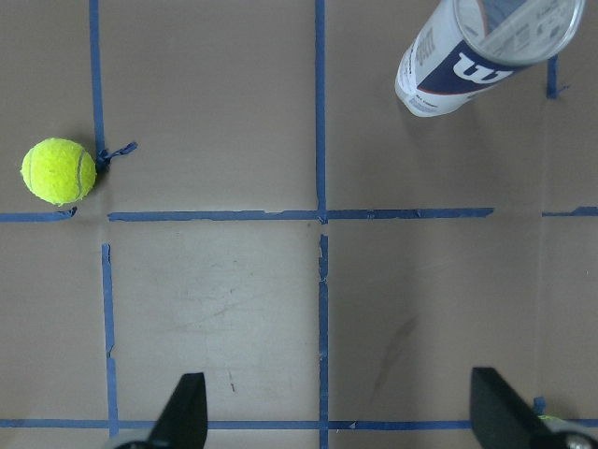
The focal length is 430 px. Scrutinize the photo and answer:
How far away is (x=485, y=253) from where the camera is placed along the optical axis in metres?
0.471

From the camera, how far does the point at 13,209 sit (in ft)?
1.559

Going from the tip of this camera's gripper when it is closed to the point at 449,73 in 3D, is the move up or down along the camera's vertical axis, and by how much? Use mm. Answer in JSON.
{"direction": "up", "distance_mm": 168}

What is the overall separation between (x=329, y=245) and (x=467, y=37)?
0.257m

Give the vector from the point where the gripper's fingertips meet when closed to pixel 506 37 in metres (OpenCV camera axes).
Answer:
(0.113, -0.172, 0.103)

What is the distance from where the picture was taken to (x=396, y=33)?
0.453m

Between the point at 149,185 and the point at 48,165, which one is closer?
the point at 48,165

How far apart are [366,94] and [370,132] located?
0.040 m

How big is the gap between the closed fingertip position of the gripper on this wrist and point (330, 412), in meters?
0.364

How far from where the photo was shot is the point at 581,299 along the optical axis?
473 millimetres

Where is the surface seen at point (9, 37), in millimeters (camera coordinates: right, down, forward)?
(-314, -199, 460)

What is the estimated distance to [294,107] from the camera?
0.461m

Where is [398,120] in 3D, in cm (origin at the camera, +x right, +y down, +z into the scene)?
(10.2, -11.0, 46.0)

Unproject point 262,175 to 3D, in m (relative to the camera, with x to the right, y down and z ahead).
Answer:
(-0.044, -0.052, 0.468)

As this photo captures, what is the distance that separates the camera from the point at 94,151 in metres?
0.468

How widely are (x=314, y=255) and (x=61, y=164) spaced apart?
26.9 cm

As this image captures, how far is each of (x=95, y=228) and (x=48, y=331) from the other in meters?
0.131

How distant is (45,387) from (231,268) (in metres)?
0.257

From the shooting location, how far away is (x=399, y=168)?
465 millimetres

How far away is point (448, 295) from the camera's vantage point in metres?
0.475

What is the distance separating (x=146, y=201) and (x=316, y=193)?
186 millimetres

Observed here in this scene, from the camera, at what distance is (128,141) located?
46.7cm

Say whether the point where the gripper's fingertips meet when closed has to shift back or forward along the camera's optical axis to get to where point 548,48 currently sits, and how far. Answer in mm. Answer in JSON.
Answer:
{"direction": "forward", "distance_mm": 93}
